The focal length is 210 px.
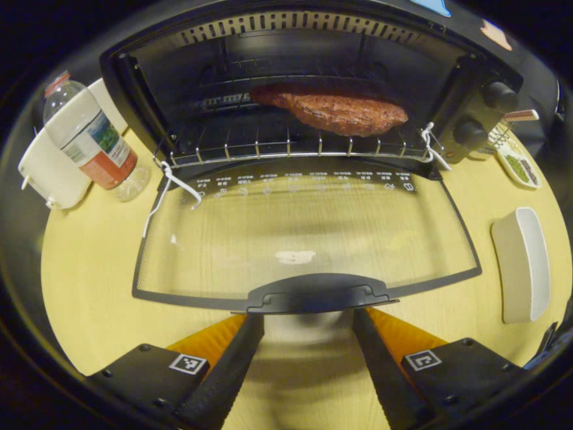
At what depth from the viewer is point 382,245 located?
17.0 cm

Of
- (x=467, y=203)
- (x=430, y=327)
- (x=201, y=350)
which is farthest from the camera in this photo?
(x=467, y=203)

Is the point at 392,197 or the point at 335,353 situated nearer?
the point at 335,353

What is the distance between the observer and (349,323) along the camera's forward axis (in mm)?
140

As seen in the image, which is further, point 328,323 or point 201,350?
point 328,323

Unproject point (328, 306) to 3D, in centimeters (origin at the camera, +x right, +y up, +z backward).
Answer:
(2.4, -6.0, -10.8)

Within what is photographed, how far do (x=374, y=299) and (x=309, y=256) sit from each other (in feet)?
0.244

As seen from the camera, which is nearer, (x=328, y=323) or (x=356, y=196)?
(x=328, y=323)

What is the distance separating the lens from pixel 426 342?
0.223ft

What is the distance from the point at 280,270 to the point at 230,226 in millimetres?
67

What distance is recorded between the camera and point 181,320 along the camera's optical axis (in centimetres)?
14.7

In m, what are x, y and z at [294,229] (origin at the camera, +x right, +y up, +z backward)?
(0.007, -0.015, -0.185)

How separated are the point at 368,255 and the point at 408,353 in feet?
0.364

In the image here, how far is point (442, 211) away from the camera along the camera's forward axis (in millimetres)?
181

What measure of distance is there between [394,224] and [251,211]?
5.47 inches

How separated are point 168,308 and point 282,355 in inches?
4.46

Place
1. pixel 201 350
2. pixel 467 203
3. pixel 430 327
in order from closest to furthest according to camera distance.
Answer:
pixel 201 350, pixel 430 327, pixel 467 203

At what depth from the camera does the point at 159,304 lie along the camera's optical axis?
0.154 meters

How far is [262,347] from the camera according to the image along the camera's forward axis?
0.443 ft

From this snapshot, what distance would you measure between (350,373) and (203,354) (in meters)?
0.122

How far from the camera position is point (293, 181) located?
8.29 inches

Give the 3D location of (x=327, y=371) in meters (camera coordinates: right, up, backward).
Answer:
(0.029, -0.144, -0.119)

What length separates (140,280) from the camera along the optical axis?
168 mm
